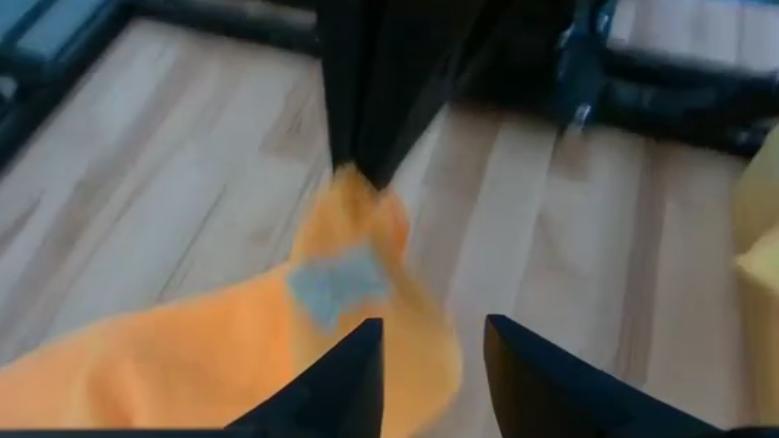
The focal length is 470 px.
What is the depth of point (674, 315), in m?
0.296
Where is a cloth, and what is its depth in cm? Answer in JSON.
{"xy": [172, 366], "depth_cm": 28.9}
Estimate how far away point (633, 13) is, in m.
0.421
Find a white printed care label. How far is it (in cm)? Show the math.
Location: (334, 282)
Endpoints: (304, 305), (376, 258)
Size in pixels = sqrt((376 - 304)^2 + (305 - 258)^2) = 86 px
Real size: about 2.4 cm
Depth = focal length * real size / size in pixels = 470 * 2.4 / 86 = 13.1 cm
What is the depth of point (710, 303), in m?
0.299
